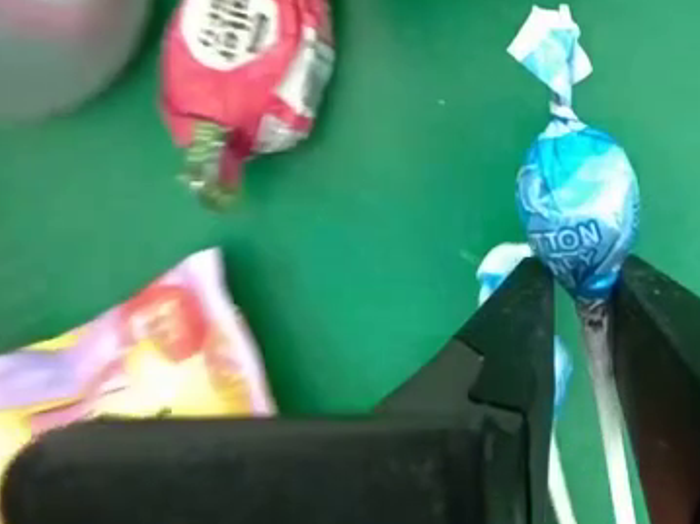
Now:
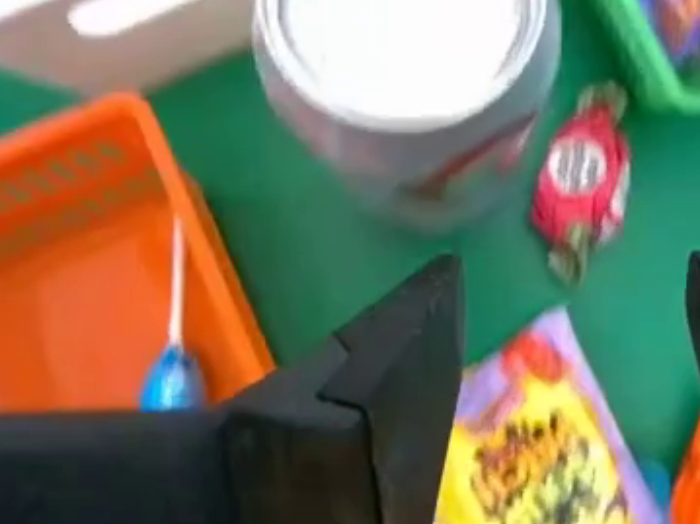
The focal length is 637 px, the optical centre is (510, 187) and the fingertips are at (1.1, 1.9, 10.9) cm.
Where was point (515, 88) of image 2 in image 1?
out of view
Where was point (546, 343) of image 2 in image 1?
[181, 300]
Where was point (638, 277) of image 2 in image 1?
[350, 197]
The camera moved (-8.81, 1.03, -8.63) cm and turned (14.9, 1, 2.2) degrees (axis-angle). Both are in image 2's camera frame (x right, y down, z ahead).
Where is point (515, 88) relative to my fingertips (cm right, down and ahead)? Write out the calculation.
In image 1: out of view, so can't triangulate
Depth ≈ 12.2 cm
Right of the camera = (x - centre x) × depth / focal length = (515 - 510) × 12.2 / 637 = 0.1 cm
Down from the camera = (y - centre y) × depth / focal length = (88 - 187) × 12.2 / 637 = -1.9 cm
From the fingertips = (right, down, depth) - fingertips = (0.1, -1.9, 12.2) - (1.1, 1.9, 10.9) = (-1.0, -3.8, 1.3) cm
Is that point where the fingertips would close? no
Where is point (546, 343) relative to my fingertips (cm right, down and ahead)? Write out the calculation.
In image 1: (181, 300)
Lens distortion: small
Corrected for the turn = (181, 300) rotated by (-14.9, -1, -2.2) degrees = (145, 500)
Disparity in x = 145 - 546 = -401 px
Pixels from centre = 145 - 510 = -365 px
Depth = (focal length × move right - pixels from centre × move ahead) / disparity = (637 × (-8.81) - (-365) × (-8.63)) / (-401) = (-5611.97 - 3149.95) / (-401) = -8761.92 / (-401) = 21.9 cm
Right of the camera = (x - centre x) × depth / focal length = (546 - 510) × 21.9 / 637 = 1.2 cm
Down from the camera = (y - centre y) × depth / focal length = (343 - 187) × 21.9 / 637 = 5.4 cm
From the fingertips = (right, down, depth) - fingertips = (1.2, 5.4, 21.9) - (1.1, 1.9, 10.9) = (0.1, 3.5, 11.0) cm
Is that point where the fingertips would close? no
